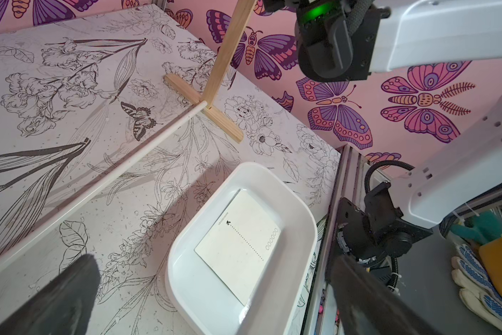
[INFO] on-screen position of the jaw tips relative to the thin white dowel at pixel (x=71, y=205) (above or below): below
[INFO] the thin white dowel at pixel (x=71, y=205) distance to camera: 313 mm
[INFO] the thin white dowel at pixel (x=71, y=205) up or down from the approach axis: down
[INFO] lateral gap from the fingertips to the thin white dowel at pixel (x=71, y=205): 189 mm left
